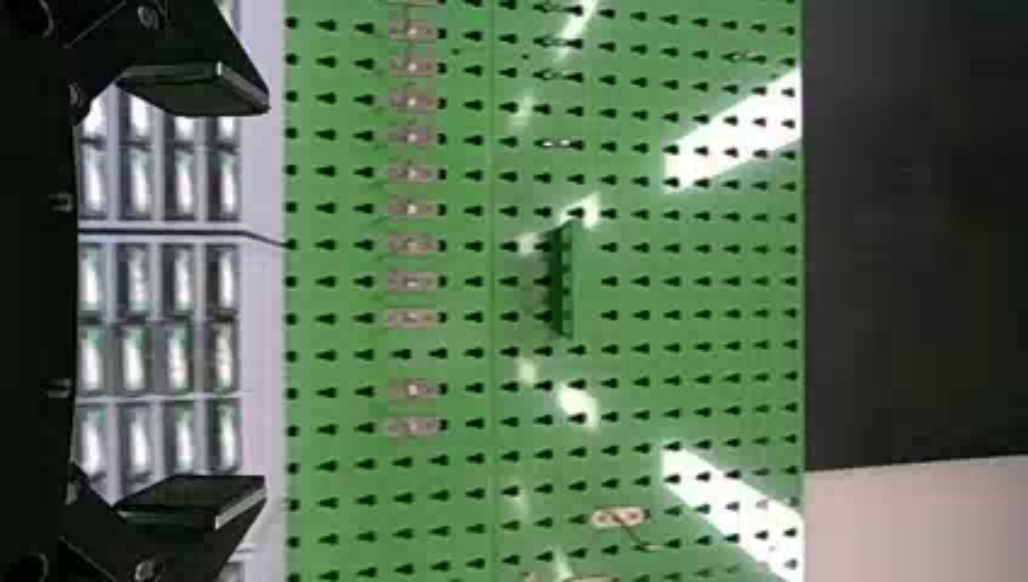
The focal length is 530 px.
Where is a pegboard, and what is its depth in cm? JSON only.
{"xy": [544, 195], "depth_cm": 75.3}
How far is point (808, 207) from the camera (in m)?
0.90
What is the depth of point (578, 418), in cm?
77.4
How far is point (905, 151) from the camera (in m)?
0.93
